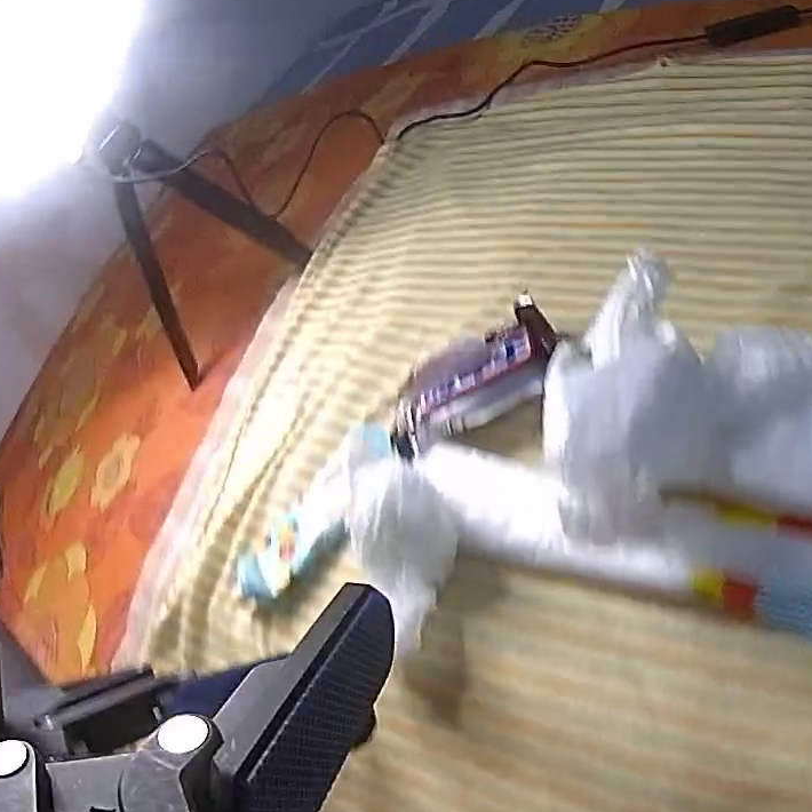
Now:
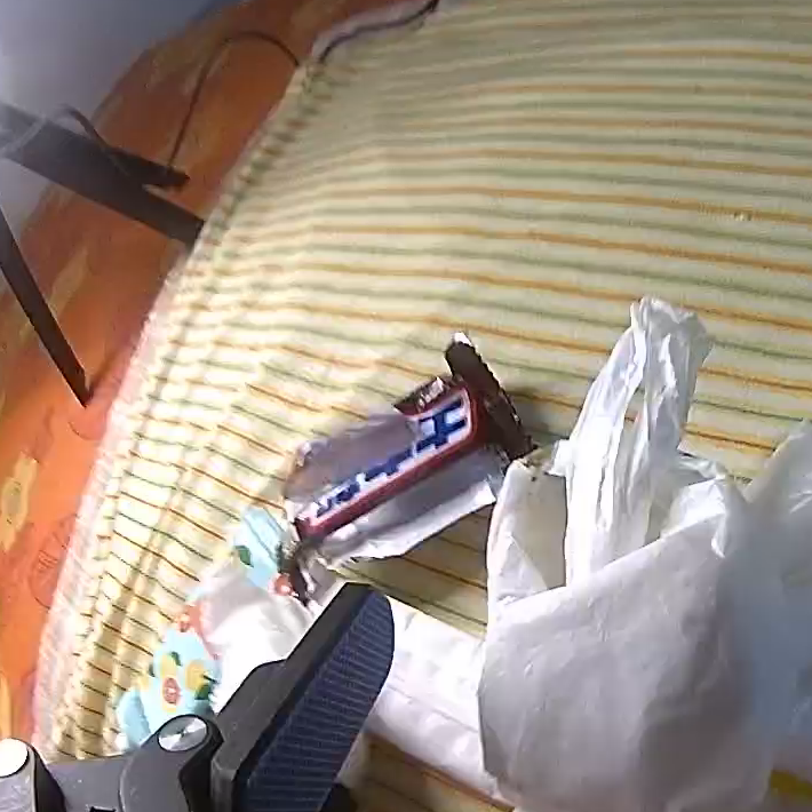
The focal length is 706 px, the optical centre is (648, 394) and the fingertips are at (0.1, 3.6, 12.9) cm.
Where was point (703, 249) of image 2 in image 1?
[676, 249]
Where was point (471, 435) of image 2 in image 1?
[530, 354]
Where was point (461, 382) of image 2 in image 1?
[523, 325]
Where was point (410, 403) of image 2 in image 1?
[489, 335]
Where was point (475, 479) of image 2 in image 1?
[532, 378]
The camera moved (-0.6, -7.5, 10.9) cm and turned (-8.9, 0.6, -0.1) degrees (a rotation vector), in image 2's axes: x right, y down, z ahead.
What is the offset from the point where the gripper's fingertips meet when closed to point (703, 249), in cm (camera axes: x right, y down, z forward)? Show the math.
In image 1: (676, 249)
Lens distortion: small
Without the rotation = (676, 249) rotated by (8.9, -0.6, 0.1) degrees = (670, 130)
Shift in y = 130 - 249 = -119 px
Pixels from centre = 130 - 394 = -264 px
Depth = (focal length * move down - pixels from centre * move ahead) / shift = (706 * (-7.5) - (-264) * 10.9) / (-119) = (-5295 - (-2877.6)) / (-119) = -2417.4 / (-119) = 20.3 cm
Right of the camera = (x - centre x) * depth / focal length = (703 - 648) * 20.3 / 706 = 1.6 cm
Down from the camera = (y - centre y) * depth / focal length = (249 - 394) * 20.3 / 706 = -4.2 cm
From the fingertips = (right, down, depth) - fingertips = (1.6, -4.2, 20.3) - (0.1, 3.6, 12.9) = (1.5, -7.8, 7.4) cm
Would closing now pinch that exact spot? no
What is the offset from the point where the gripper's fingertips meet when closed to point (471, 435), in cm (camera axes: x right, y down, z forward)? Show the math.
In image 1: (530, 354)
Lens distortion: small
Without the rotation = (530, 354) rotated by (8.9, -0.6, 0.1) degrees = (520, 242)
Shift in y = 242 - 435 = -193 px
Pixels from centre = 242 - 394 = -152 px
Depth = (focal length * move down - pixels from centre * move ahead) / shift = (706 * (-7.5) - (-152) * 10.9) / (-193) = (-5295 - (-1656.8)) / (-193) = -3638.2 / (-193) = 18.9 cm
Right of the camera: about -4.9 cm
Down from the camera: about 1.1 cm
From the fingertips = (right, down, depth) - fingertips = (-4.9, 1.1, 18.9) - (0.1, 3.6, 12.9) = (-5.0, -2.5, 6.0) cm
Would closing now pinch that exact spot? no
